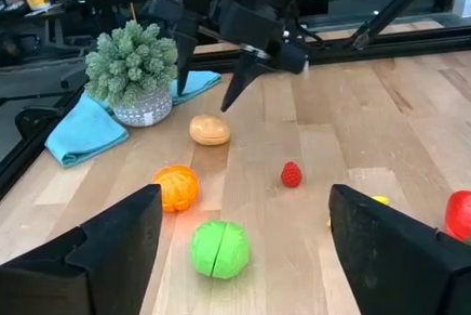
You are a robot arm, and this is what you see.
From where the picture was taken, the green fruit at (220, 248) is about 283mm away.
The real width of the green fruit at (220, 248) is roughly 50mm.
